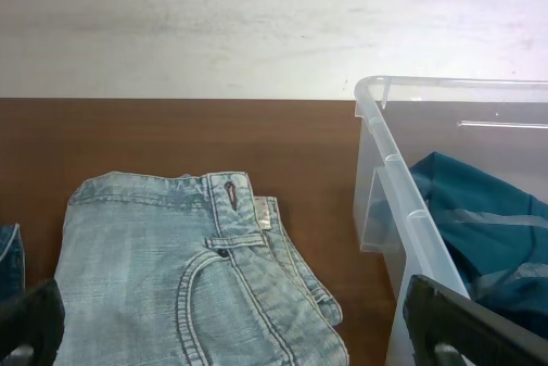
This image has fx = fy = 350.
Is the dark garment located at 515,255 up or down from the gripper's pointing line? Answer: down
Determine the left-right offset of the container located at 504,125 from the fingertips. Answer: 10 in right
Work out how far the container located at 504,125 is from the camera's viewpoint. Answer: 13 in
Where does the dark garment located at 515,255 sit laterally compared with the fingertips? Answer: 7 in right
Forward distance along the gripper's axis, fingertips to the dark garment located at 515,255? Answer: 4 in
